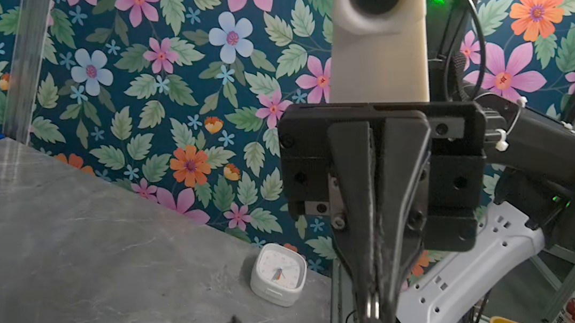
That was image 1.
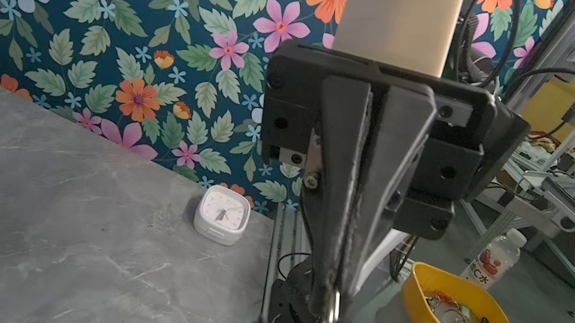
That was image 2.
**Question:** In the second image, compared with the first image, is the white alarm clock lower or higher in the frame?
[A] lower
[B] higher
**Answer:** B

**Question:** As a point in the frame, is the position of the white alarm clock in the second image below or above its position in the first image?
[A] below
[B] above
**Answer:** B

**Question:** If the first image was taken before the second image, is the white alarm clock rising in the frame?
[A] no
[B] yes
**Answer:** B

